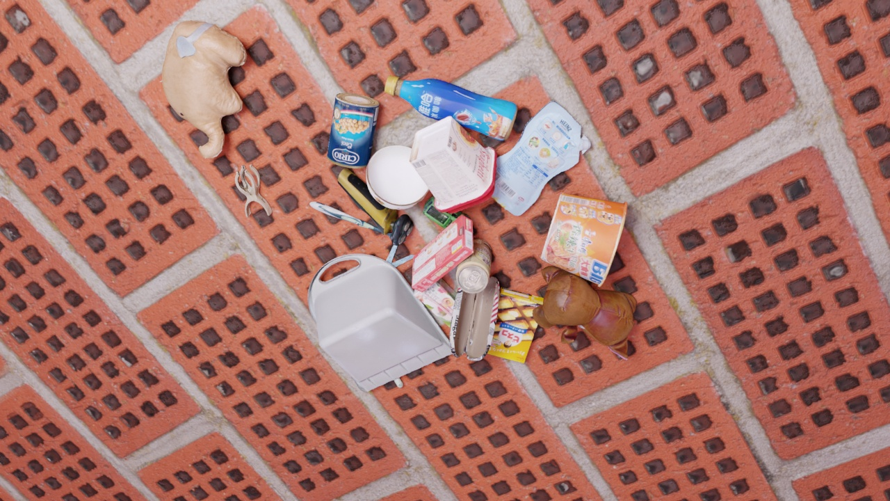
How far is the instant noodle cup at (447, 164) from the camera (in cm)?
104.8
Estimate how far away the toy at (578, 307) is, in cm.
115.7
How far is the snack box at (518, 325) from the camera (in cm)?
123.6
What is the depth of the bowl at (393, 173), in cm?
111.2
